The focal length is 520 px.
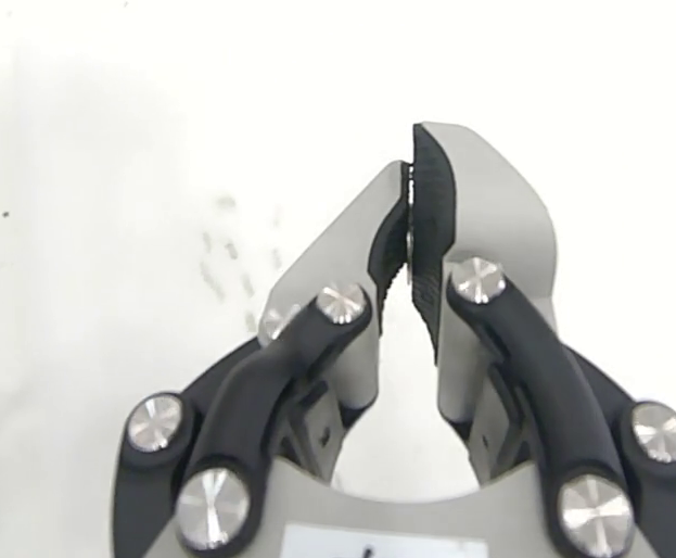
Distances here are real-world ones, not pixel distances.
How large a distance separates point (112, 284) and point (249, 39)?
12.6 centimetres

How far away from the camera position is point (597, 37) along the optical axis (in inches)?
10.18

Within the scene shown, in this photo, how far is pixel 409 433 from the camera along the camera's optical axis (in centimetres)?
21.0

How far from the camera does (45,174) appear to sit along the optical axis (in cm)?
21.7

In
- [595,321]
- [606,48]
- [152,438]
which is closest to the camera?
[152,438]

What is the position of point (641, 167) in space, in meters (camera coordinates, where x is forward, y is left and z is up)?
(0.244, -0.155, 0.054)

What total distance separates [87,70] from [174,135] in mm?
52

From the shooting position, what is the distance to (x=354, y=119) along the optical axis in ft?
0.765

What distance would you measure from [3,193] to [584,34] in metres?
0.294

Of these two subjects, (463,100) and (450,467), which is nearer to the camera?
(450,467)

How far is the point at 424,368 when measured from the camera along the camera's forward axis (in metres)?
0.215

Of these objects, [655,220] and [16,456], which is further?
[655,220]

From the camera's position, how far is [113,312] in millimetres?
209

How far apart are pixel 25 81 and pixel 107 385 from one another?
0.136m

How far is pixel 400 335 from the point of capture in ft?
0.711

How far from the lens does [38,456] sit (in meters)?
0.199

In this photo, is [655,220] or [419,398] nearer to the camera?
[419,398]

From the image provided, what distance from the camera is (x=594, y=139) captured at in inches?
9.64

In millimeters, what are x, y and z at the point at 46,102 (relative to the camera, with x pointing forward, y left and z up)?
(223, 126, 75)

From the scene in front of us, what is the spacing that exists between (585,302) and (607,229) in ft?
0.125

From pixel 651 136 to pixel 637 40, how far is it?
0.062 meters

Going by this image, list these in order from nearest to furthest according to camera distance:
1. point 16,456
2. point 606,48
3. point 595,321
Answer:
point 16,456 < point 595,321 < point 606,48

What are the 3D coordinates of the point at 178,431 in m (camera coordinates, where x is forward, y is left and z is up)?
(0.080, 0.021, -0.020)
